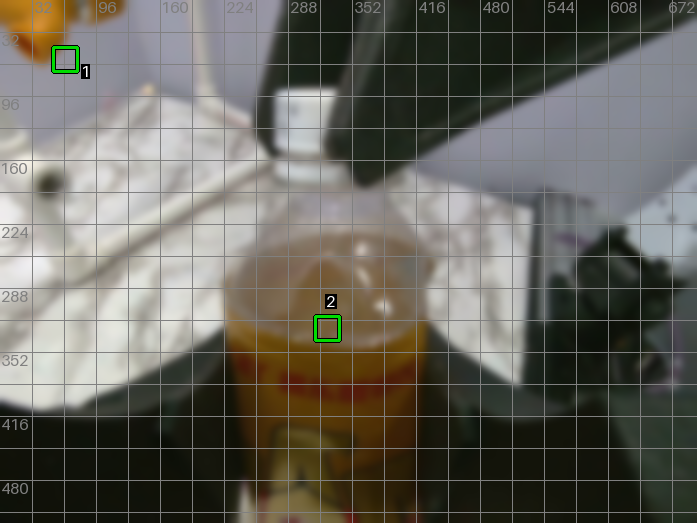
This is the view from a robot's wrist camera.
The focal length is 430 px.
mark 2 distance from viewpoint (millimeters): 90
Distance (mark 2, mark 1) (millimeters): 764
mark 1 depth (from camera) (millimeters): 635
